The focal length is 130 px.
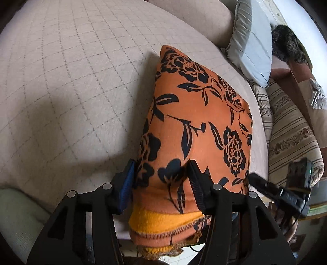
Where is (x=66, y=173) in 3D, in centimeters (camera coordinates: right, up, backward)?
(-9.9, -4.1, -9.7)

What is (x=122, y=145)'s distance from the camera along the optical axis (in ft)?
0.456

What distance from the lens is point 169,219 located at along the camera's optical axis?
0.306 feet

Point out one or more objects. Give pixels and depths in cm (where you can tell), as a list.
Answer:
- beige quilted cushion (71, 81): 11.8 cm
- striped cushion (290, 130)
- grey pillow (251, 47): 34.9 cm

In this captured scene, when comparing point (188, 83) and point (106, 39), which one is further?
point (106, 39)

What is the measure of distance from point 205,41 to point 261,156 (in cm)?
53.1

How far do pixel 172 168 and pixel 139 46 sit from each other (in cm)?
22.1

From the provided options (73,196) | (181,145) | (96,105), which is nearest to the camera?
(73,196)

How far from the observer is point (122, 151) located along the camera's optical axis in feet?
0.449

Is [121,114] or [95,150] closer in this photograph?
[95,150]

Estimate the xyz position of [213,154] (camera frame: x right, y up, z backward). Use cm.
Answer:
(5.9, -2.5, -13.4)

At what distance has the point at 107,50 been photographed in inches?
6.12

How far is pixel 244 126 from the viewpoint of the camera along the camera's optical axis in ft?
0.657

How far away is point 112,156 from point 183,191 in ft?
0.268

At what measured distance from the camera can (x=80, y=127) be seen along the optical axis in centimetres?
11.7

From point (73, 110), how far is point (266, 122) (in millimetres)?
774

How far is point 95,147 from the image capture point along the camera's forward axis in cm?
12.2

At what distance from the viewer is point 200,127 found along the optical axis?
0.125 meters
